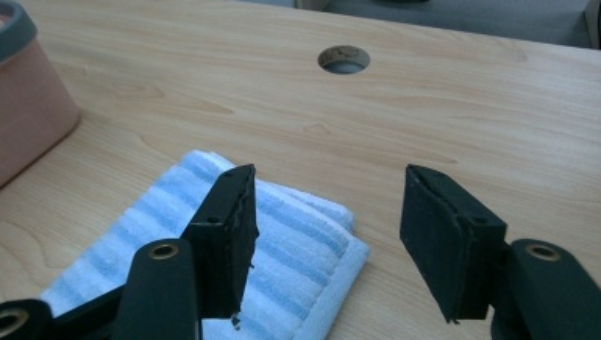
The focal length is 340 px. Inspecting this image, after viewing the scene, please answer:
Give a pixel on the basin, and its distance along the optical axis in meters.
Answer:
(8, 100), 0.224 meters

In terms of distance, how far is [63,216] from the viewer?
0.733 feet

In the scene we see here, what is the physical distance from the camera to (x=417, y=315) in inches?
6.69

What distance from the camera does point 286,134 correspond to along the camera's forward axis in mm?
260

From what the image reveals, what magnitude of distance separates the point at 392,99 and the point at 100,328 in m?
0.26

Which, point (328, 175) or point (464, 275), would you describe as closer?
point (464, 275)

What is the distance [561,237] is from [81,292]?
10.14 inches

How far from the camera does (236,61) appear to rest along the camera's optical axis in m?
0.33

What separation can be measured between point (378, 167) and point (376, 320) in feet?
0.33

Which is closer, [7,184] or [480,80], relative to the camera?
[7,184]

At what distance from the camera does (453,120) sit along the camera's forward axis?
10.19 inches

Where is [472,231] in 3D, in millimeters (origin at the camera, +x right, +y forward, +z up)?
(35, 68, -12)

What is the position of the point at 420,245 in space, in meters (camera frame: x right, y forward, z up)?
(0.032, 0.089, -0.020)

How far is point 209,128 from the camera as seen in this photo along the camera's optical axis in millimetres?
270

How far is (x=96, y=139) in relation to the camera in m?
0.27

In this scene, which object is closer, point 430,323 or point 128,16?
point 430,323

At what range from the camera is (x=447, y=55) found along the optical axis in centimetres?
31.5

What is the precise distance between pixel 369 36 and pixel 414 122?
0.13 meters

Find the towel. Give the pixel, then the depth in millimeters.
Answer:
(298, 240), 178 millimeters
